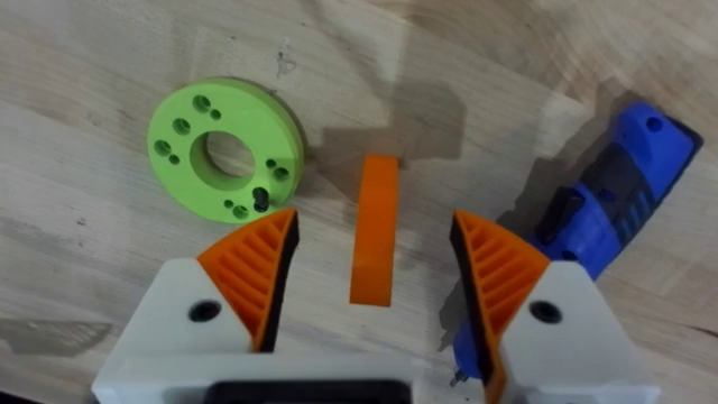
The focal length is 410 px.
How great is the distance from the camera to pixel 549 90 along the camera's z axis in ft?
0.749

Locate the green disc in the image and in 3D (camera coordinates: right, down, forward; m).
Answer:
(226, 152), at (-0.086, -0.028, 0.256)

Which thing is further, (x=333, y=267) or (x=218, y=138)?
(x=333, y=267)

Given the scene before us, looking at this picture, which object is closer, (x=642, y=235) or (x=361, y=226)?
(x=361, y=226)

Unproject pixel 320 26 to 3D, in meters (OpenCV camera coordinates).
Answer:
(-0.023, -0.090, 0.218)

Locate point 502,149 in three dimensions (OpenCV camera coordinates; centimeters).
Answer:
(8.3, -2.8, 24.7)

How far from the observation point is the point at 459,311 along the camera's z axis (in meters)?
0.315

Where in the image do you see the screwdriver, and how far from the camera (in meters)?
[611, 202], 0.220 meters

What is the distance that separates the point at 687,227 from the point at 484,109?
6.23 inches

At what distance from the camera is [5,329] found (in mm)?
352

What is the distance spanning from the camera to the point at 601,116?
23.4cm

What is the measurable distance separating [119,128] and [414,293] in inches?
8.98

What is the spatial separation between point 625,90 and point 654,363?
0.232 metres

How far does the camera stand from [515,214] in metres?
0.269

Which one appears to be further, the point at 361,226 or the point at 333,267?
the point at 333,267

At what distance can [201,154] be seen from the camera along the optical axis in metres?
0.251

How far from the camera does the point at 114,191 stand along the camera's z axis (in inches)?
10.90

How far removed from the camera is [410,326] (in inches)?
12.83

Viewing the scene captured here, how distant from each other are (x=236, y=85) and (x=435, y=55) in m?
0.110
